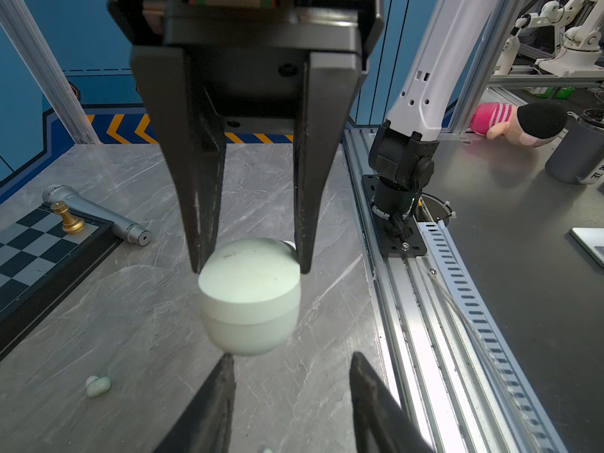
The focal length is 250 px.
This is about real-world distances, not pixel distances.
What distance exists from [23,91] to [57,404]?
66.3 centimetres

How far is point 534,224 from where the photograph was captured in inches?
17.90

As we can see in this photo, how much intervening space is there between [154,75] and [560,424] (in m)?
0.427

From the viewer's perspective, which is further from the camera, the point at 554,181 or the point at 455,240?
the point at 554,181

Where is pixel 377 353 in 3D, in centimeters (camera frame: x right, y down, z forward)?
(8.9, 14.1, 31.0)

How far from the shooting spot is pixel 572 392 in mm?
286

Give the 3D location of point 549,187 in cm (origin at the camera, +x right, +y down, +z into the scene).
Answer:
(49.1, -7.4, 52.4)

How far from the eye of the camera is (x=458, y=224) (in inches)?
17.88

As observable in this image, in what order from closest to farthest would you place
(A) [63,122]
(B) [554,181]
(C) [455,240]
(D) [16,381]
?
(D) [16,381], (C) [455,240], (B) [554,181], (A) [63,122]

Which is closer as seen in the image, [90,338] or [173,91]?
[173,91]

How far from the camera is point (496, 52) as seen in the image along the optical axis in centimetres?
55.6

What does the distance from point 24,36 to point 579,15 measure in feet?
5.216

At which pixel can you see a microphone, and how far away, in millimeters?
(96, 211), 415 millimeters

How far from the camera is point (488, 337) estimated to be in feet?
1.059

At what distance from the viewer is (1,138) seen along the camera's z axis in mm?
510

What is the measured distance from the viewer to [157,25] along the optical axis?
93mm

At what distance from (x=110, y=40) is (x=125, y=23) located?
68.2 centimetres

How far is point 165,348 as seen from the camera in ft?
1.002
